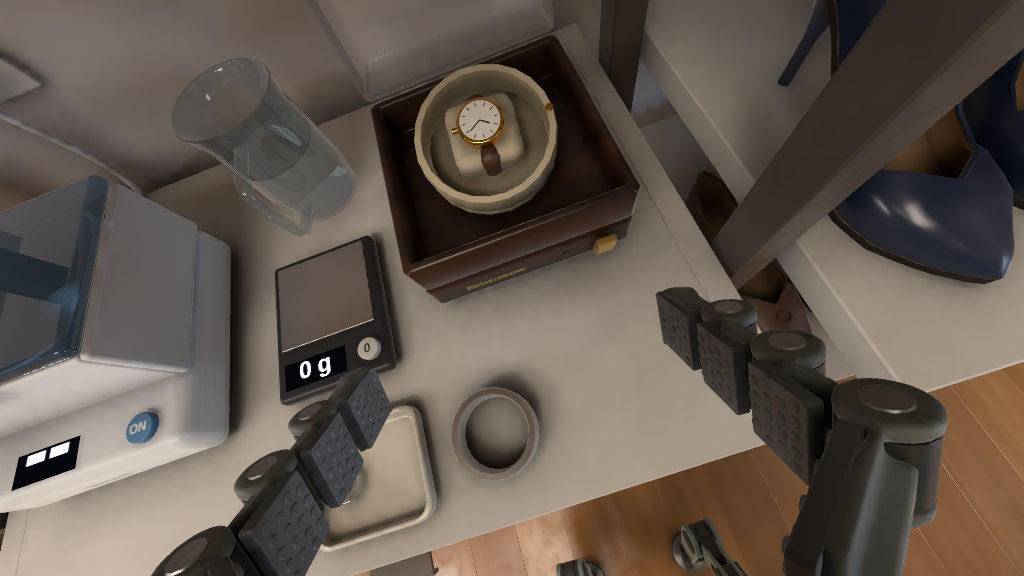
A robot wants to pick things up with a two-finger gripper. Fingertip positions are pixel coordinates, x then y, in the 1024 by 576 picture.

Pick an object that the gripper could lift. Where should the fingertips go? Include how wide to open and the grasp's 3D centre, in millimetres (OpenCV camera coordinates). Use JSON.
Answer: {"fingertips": [[493, 375], [505, 495]], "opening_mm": 83, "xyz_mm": [-10, 106, 264]}

